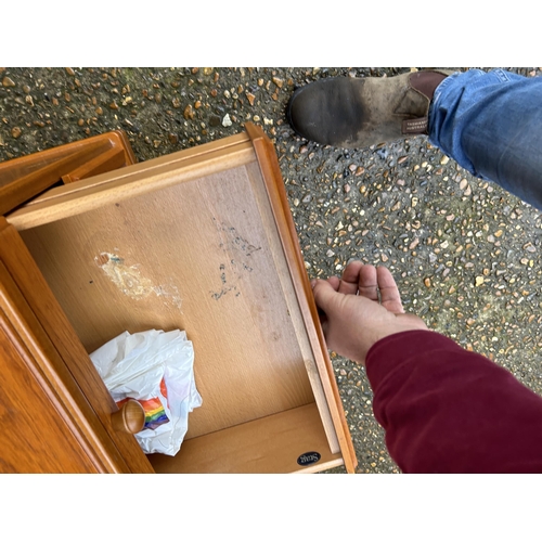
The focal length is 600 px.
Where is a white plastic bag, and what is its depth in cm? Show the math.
Location: (153, 383)
Edge pixels: (127, 332), (180, 446)
Apparent size = √((180 - 127)² + (446 - 332)²) = 126 px
Actual size ≈ 16.0 cm
Depth = focal length · actual size / apparent size = 600 · 16.0 / 126 = 76.2 cm
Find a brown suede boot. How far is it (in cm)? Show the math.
Location: (363, 107)
Edge pixels: (289, 118), (450, 73)
Apparent size = √((450 - 289)² + (118 - 73)²) = 167 px
Actual size ≈ 24.6 cm
Depth = focal length · actual size / apparent size = 600 · 24.6 / 167 = 88.4 cm
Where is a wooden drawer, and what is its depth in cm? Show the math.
Location: (205, 291)
Edge pixels: (104, 173), (348, 469)
Apparent size = √((348 - 104)² + (469 - 173)²) = 384 px
Actual size ≈ 47.6 cm
Depth = focal length · actual size / apparent size = 600 · 47.6 / 384 = 74.4 cm
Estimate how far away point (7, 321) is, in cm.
54.1
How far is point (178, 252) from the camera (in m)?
0.73
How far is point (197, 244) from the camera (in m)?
0.73
